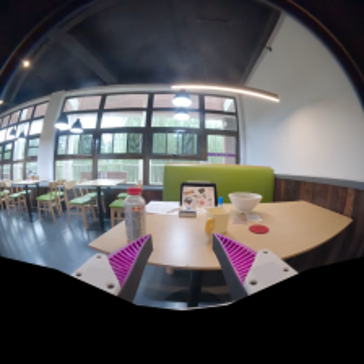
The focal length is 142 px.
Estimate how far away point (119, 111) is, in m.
3.002
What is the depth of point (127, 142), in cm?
316.8
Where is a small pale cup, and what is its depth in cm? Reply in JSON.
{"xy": [220, 215], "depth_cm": 47.6}
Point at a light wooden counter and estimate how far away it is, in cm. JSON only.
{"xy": [179, 241], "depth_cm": 44.9}
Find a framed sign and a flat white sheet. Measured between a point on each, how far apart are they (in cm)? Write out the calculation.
Framed sign: pixel (197, 197), depth ≈ 97.6 cm
Flat white sheet: pixel (161, 208), depth ≈ 86.3 cm
Gap across the image ≈ 23.9 cm
Depth gap = 97.6 - 86.3 = 11.3 cm
Straight-line distance = √(gap across the image² + depth gap²) = √(23.9² + 11.3²) = 26.4 cm
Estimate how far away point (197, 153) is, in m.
3.371
